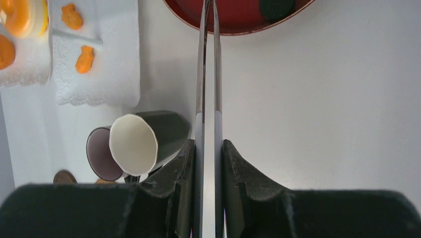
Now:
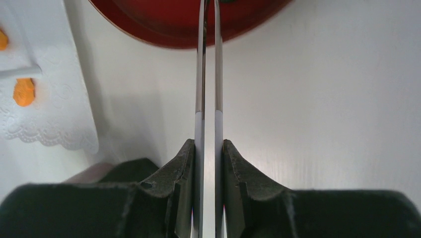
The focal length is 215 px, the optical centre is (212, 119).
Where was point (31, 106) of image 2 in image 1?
[86, 75]
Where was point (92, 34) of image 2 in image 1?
[150, 11]
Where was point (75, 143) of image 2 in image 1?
[117, 104]
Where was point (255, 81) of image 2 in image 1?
[276, 37]
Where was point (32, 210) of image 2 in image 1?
on the gripper
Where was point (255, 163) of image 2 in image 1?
[274, 108]
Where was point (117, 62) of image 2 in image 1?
[166, 31]
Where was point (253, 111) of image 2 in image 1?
[274, 62]
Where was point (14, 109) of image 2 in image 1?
[71, 79]
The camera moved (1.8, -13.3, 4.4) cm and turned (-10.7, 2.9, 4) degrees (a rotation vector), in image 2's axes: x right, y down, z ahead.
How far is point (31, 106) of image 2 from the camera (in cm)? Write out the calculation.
Match in image 1: (86, 75)
Lens distortion: small
Corrected for the turn = (86, 75) rotated by (10.7, -2.9, -4) degrees = (59, 39)
Parallax in y = 39 - 106 = -67 px
Pixels from centre = 39 - 119 = -80 px
Depth = (focal length * move down - pixels from centre * move ahead) / parallax = (215 * (-13.3) - (-80) * 4.4) / (-67) = (-2859.5 - (-352)) / (-67) = -2507.5 / (-67) = 37.4 cm
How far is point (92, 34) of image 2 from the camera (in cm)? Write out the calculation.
Match in image 1: (150, 11)
Lens distortion: small
Corrected for the turn = (150, 11) rotated by (10.7, -2.9, -4) degrees = (119, -42)
Parallax in y = -42 - 34 = -76 px
Pixels from centre = -42 - 119 = -161 px
Depth = (focal length * move down - pixels from centre * move ahead) / parallax = (215 * (-13.3) - (-161) * 4.4) / (-76) = (-2859.5 - (-708.4)) / (-76) = -2151.1 / (-76) = 28.3 cm
